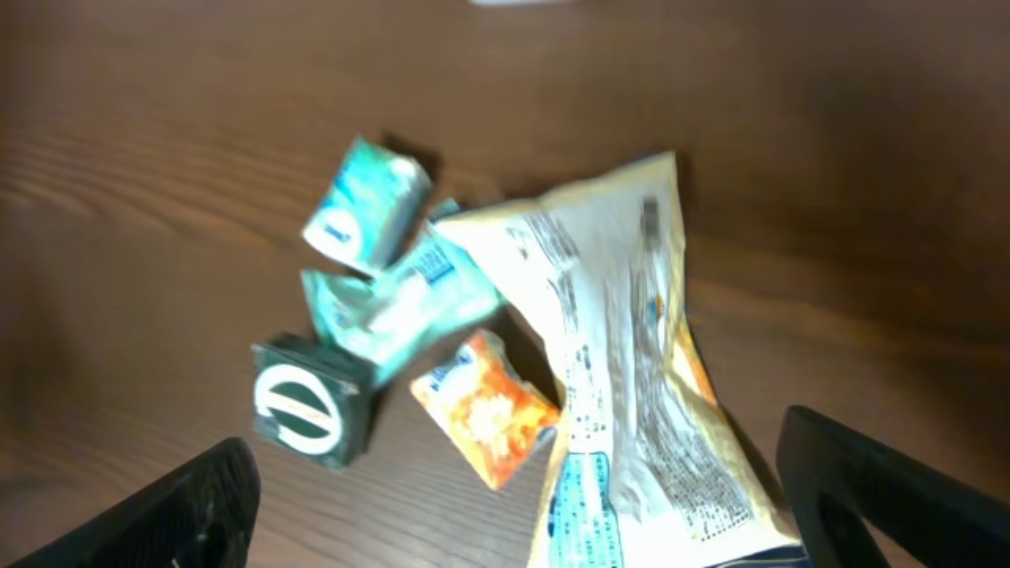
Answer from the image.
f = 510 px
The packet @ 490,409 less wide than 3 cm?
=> No.
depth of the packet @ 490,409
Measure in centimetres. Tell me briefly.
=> That's 25.6 cm.
